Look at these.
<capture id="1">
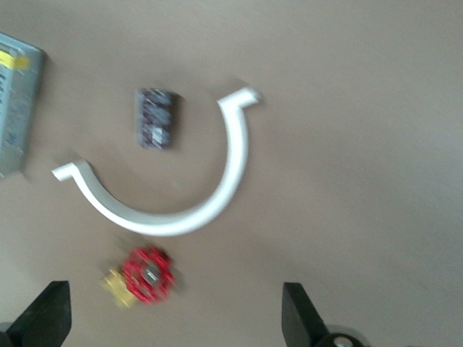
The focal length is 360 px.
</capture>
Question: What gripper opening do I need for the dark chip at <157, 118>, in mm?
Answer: 31 mm

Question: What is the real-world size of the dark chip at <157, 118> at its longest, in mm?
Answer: 49 mm

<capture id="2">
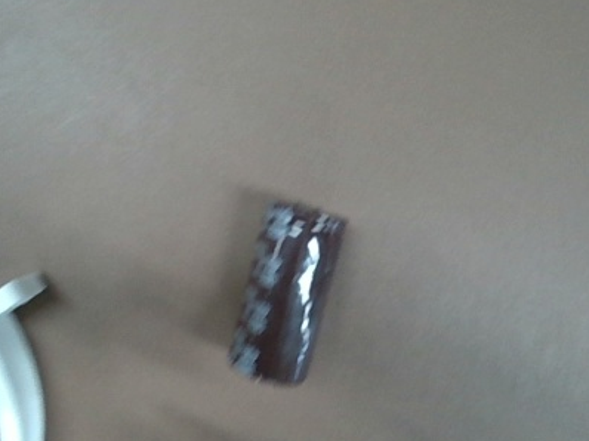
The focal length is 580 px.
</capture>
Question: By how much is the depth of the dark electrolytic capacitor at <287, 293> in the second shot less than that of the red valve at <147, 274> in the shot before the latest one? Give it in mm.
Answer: 134 mm

